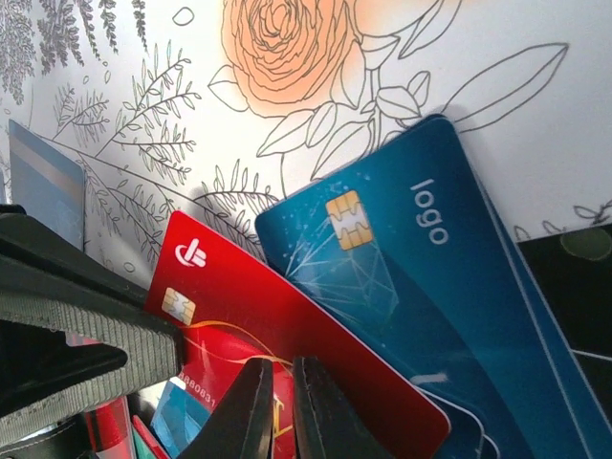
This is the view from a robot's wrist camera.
Q1. What's the camera's distance to pixel column 491, row 309? [inches]
A1. 2.8

Q2. What's the camera's distance to pixel column 521, row 384? [inches]
A2. 2.7

Q3. What's the camera's distance to pixel column 61, row 344? [inches]
A3. 5.6

Q4. What's the camera's distance to pixel column 460, row 293? [inches]
A4. 2.9

Q5. What's the camera's distance to pixel column 492, row 73? [inches]
A5. 2.6

